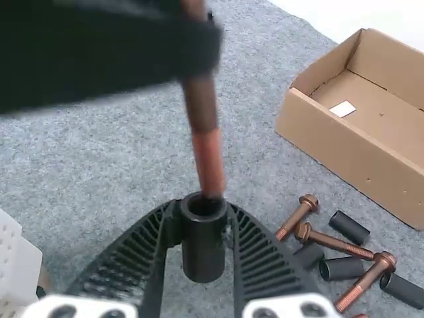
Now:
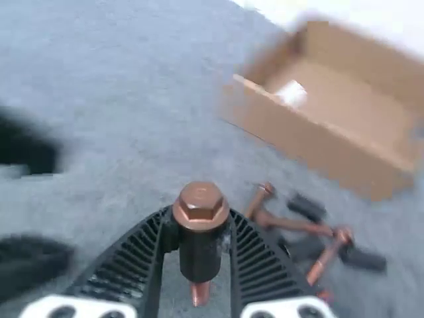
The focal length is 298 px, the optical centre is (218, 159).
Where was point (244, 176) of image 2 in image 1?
[288, 187]
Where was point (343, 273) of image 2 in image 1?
[380, 300]
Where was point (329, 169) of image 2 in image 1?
[376, 193]
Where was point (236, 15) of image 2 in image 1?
[295, 30]
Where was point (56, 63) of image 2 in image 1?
hidden
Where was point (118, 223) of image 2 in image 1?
hidden
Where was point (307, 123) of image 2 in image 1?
[361, 142]
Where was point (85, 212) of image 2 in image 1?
[134, 198]
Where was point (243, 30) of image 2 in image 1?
[300, 45]
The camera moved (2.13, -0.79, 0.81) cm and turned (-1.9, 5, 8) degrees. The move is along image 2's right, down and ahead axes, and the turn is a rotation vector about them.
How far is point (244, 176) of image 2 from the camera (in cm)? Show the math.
In image 1: (288, 187)
Lens distortion: small
Without the rotation = (288, 187) rotated by (1.9, -5, -8) degrees = (263, 169)
Shift in x = 263 - 244 = 19 px
Pixels from centre = 263 - 218 = 45 px
Depth = (focal length * move right - pixels from centre * move ahead) / shift = (298 * 2.13 - 45 * 0.81) / 19 = (634.74 - 36.45) / 19 = 598.29 / 19 = 31.5 cm
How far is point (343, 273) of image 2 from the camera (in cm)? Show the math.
In image 1: (380, 300)
Lens distortion: small
Without the rotation = (380, 300) rotated by (1.9, -5, -8) degrees = (362, 262)
Shift in x = 362 - 343 = 19 px
Pixels from centre = 362 - 218 = 144 px
Depth = (focal length * move right - pixels from centre * move ahead) / shift = (298 * 2.13 - 144 * 0.81) / 19 = (634.74 - 116.64) / 19 = 518.1 / 19 = 27.3 cm
